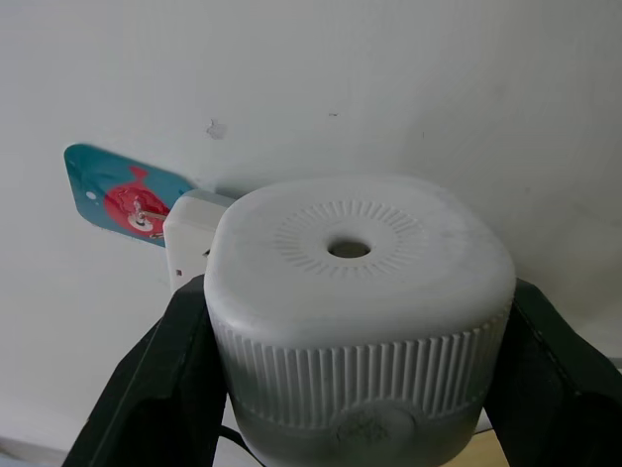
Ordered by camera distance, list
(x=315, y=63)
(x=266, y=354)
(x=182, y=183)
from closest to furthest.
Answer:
(x=266, y=354) → (x=315, y=63) → (x=182, y=183)

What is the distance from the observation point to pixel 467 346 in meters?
0.06

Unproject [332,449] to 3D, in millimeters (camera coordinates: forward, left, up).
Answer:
(69, -4, -39)

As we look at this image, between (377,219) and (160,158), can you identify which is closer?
(377,219)

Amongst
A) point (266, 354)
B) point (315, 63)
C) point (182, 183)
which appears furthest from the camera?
point (182, 183)

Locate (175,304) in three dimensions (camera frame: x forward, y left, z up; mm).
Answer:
(74, 26, -14)

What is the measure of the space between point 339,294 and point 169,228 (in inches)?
4.79

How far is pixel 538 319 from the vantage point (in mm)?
67

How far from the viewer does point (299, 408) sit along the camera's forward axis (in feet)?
0.21

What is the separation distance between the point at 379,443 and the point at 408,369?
0.02 metres

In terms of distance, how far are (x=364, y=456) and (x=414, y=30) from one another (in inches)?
4.61

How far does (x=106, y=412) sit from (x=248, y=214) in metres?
0.04

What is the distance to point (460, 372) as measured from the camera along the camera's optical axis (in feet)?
0.21

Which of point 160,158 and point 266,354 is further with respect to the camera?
point 160,158

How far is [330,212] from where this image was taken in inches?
3.31

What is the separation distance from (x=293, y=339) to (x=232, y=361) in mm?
14

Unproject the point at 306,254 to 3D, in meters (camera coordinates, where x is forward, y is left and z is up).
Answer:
(0.073, 0.001, -0.004)

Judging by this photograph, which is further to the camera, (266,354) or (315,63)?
(315,63)

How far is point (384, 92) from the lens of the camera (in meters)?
0.13

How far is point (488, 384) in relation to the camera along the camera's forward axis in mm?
72

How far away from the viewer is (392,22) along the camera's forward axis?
0.12 metres

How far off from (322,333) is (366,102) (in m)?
0.10

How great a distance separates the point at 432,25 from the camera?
117 millimetres
